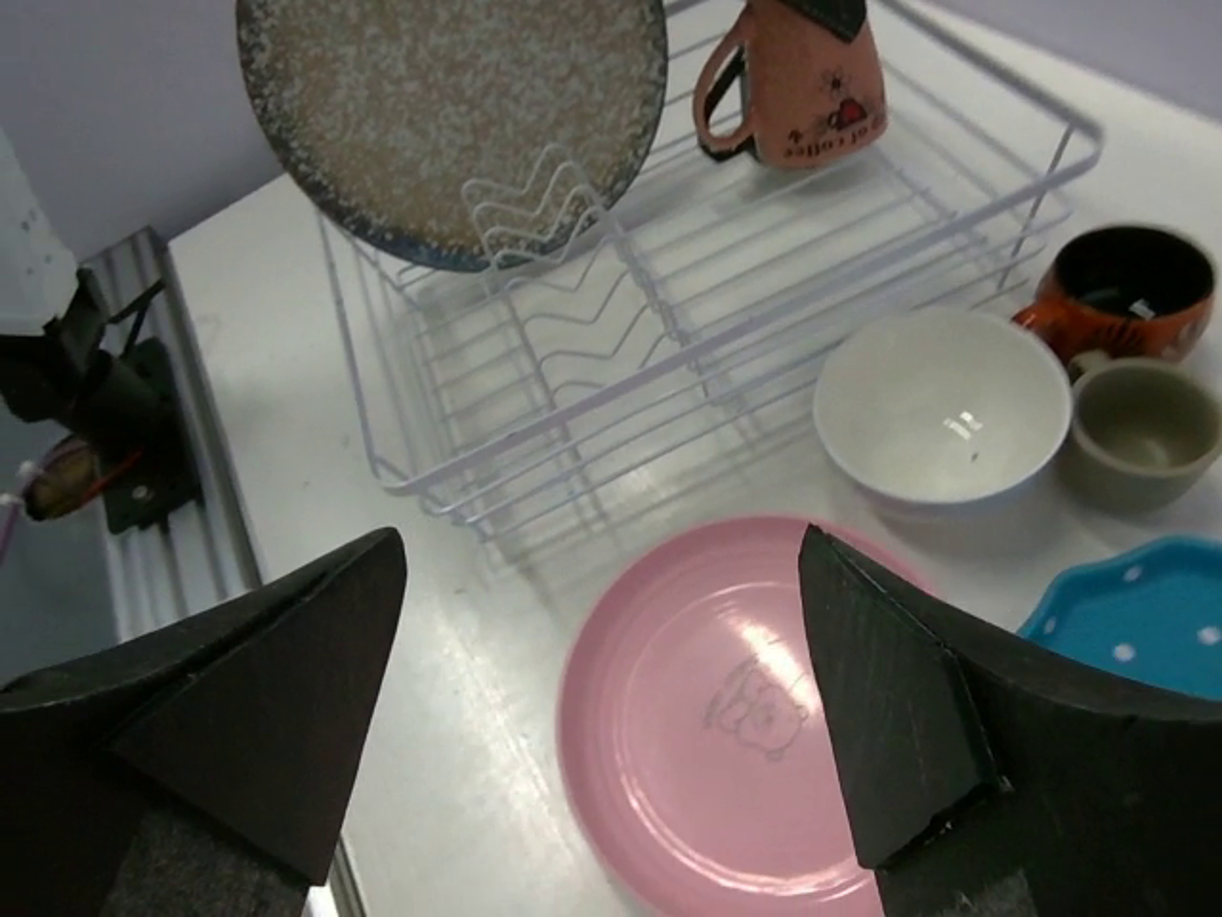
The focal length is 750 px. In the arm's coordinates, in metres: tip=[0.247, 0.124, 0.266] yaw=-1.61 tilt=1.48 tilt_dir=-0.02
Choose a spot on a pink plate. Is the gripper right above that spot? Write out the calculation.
Pink plate: pixel (764, 726)
Going straight down, the gripper lands at: (735, 793)
Offset right in the picture ≈ 0.017 m
Offset up in the picture ≈ 0.030 m
Picture right, in the arm's axes = (cos(yaw), sin(yaw)) = (cos(-1.61), sin(-1.61)) = (-0.039, -0.999)
Picture up, in the arm's axes = (-sin(yaw), cos(yaw)) = (0.999, -0.039)
Move = offset right · picture right + offset up · picture up = 0.017 · (-0.039, -0.999) + 0.030 · (0.999, -0.039) = (0.029, -0.018) m
New position = tip + move = (0.247, 0.124) + (0.029, -0.018) = (0.276, 0.106) m
Distance to move = √(0.029² + (-0.018)²) = 0.034 m
Lined up (within 0.02 m)? 0.034 ≥ 0.02, so no
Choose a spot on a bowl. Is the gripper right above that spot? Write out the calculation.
Bowl: pixel (942, 405)
Going straight down, the gripper lands at: (735, 793)
Offset right in the picture ≈ 0.128 m
Offset up in the picture ≈ 0.184 m
Picture right, in the arm's axes = (cos(yaw), sin(yaw)) = (cos(-1.61), sin(-1.61)) = (-0.039, -0.999)
Picture up, in the arm's axes = (-sin(yaw), cos(yaw)) = (0.999, -0.039)
Move = offset right · picture right + offset up · picture up = 0.128 · (-0.039, -0.999) + 0.184 · (0.999, -0.039) = (0.179, -0.135) m
New position = tip + move = (0.247, 0.124) + (0.179, -0.135) = (0.426, -0.011) m
Distance to move = √(0.179² + (-0.135)²) = 0.224 m
Lined up (within 0.02 m)? 0.224 ≥ 0.02, so no
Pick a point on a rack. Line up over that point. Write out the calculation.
Rack: pixel (631, 325)
Going straight down, the gripper lands at: (735, 793)
Offset right in the picture ≈ -0.051 m
Offset up in the picture ≈ 0.307 m
Picture right, in the arm's axes = (cos(yaw), sin(yaw)) = (cos(-1.61), sin(-1.61)) = (-0.039, -0.999)
Picture up, in the arm's axes = (-sin(yaw), cos(yaw)) = (0.999, -0.039)
Move = offset right · picture right + offset up · picture up = -0.051 · (-0.039, -0.999) + 0.307 · (0.999, -0.039) = (0.309, 0.039) m
New position = tip + move = (0.247, 0.124) + (0.309, 0.039) = (0.556, 0.163) m
Distance to move = √(0.309² + 0.039²) = 0.311 m
Lined up to begin with (within 0.02 m)? 0.311 ≥ 0.02, so no
